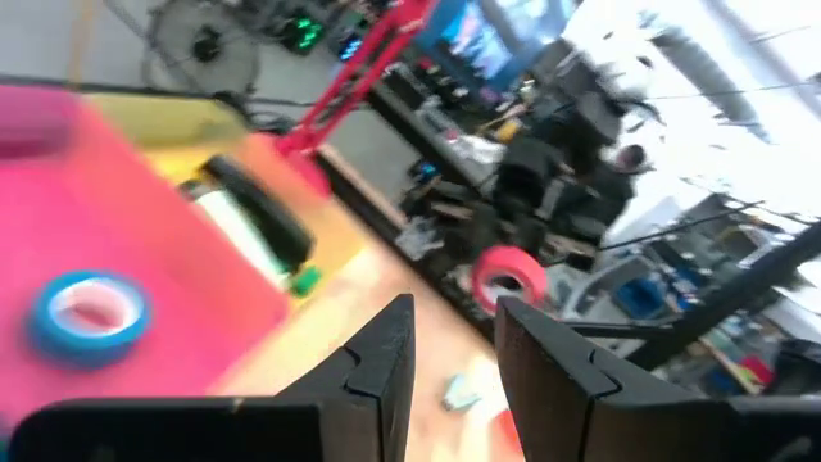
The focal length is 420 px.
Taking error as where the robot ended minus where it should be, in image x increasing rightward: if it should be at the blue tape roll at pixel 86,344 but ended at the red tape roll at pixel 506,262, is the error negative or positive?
Positive.

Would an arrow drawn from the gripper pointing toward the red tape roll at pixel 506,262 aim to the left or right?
Right.

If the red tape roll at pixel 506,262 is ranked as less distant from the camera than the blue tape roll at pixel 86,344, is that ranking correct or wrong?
Wrong.

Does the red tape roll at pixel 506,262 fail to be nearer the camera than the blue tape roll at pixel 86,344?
Yes.

